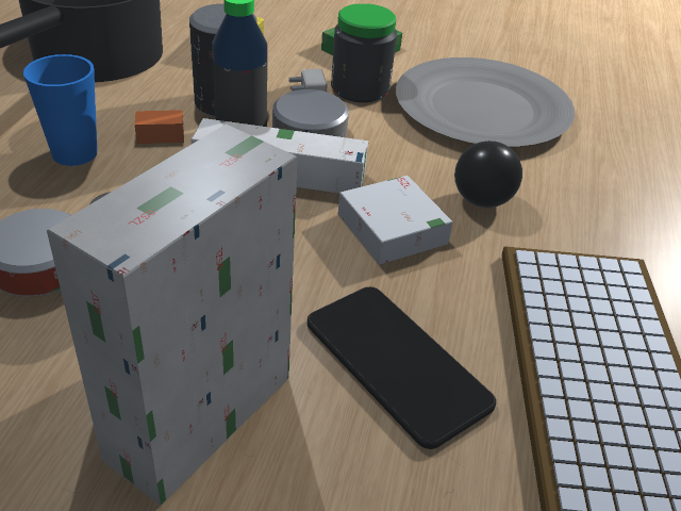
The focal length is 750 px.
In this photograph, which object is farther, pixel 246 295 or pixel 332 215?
pixel 332 215

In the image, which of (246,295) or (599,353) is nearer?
(246,295)

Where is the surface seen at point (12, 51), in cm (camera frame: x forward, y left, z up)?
(95.4, 42.5, 26.4)

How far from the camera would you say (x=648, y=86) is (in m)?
0.996

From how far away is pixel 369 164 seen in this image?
81.3 cm

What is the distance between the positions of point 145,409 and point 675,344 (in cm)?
43.4

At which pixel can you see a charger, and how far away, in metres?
(310, 80), 0.903 metres

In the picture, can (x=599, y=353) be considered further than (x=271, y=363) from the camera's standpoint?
Yes

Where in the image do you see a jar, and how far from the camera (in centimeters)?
[363, 52], 86.4 centimeters

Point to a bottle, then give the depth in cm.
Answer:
[239,66], 75.3 cm

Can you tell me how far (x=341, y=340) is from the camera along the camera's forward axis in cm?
60.3

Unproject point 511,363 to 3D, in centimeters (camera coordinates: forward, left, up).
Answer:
(60.8, -13.8, -8.8)

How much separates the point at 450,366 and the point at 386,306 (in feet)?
0.262

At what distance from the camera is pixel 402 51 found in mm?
1028

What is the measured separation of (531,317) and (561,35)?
2.057 ft

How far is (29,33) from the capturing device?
79.0 cm

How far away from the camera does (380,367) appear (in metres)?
0.584

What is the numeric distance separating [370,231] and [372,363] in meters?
0.144

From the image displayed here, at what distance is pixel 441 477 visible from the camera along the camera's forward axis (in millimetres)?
523

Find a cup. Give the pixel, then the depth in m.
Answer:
[65, 105], 0.720 m

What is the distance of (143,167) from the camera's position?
2.556 ft
